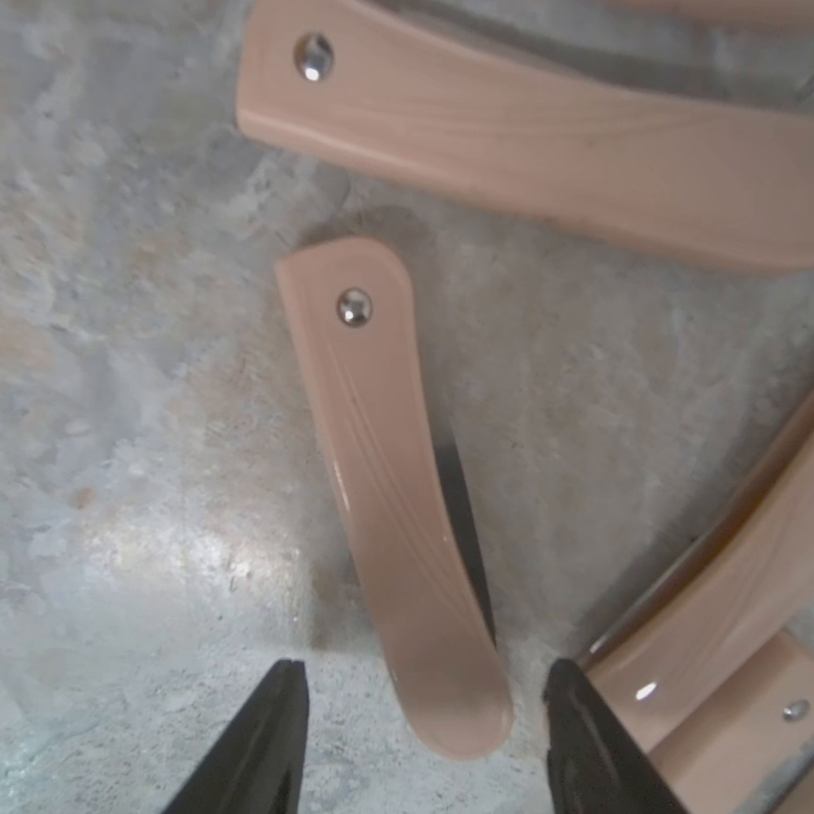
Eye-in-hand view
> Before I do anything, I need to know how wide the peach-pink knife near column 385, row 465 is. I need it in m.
0.025
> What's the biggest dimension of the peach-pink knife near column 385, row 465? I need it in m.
0.098
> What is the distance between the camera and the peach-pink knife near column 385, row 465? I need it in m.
0.089
